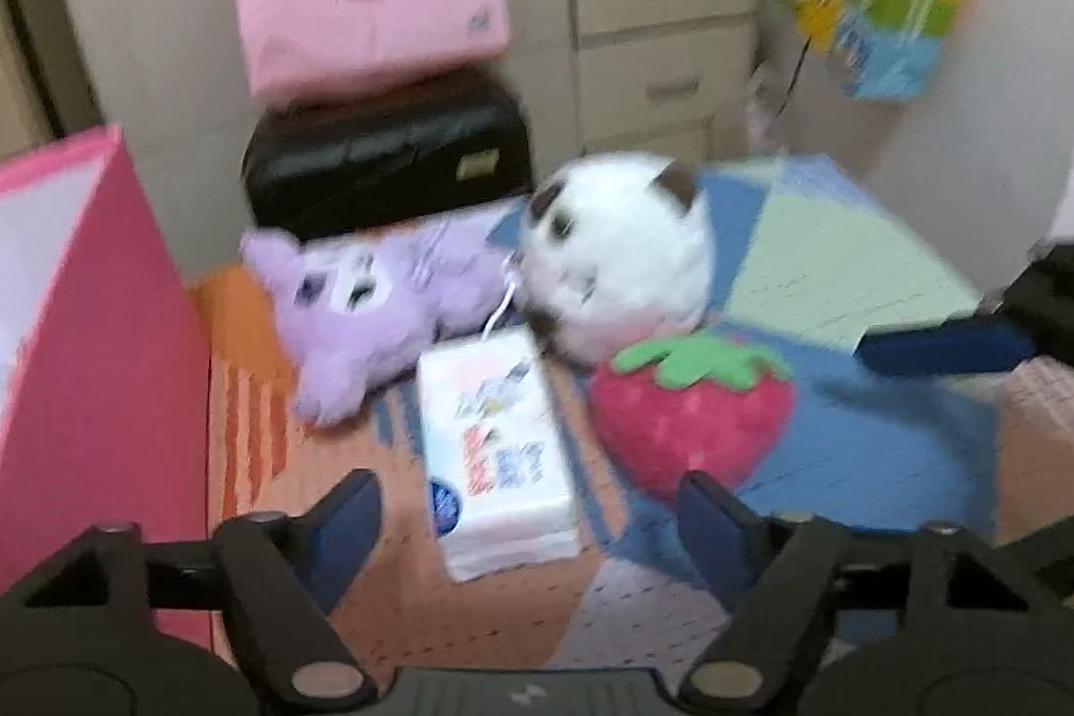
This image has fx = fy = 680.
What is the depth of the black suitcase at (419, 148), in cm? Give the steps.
Physical size ≈ 33.4 cm
Edges: (243, 187), (525, 126)
Size in the image = √((525 - 243)² + (187 - 126)²) = 289 px
Distance from the camera = focal length · physical size / size in the image = 680 · 33.4 / 289 = 78.6 cm
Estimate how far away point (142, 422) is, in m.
0.177
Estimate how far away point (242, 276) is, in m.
0.317
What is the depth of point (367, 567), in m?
0.197
